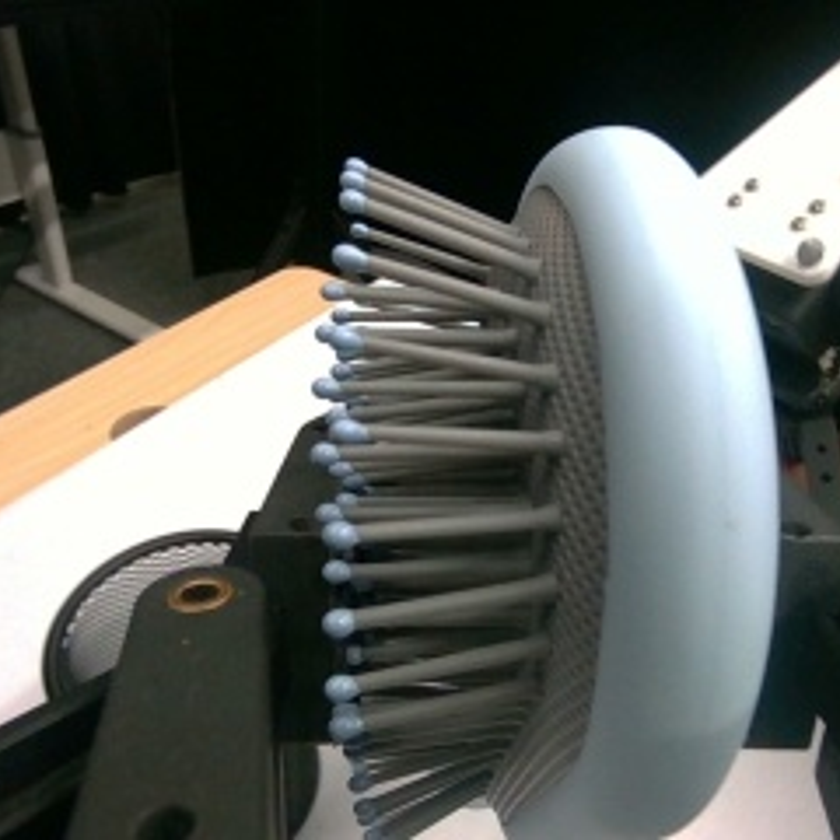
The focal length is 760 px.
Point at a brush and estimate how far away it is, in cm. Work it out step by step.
Location: (547, 453)
Edge pixels: (341, 485), (775, 479)
Span in the image = sqrt((775 - 341)^2 + (485 - 479)^2) = 434 px
Physical span ≈ 4.3 cm
Distance = focal length * physical span / span in the image = 760 * 4.3 / 434 = 7.5 cm
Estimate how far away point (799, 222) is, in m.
0.207
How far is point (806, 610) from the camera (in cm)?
7.8
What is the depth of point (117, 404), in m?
0.516
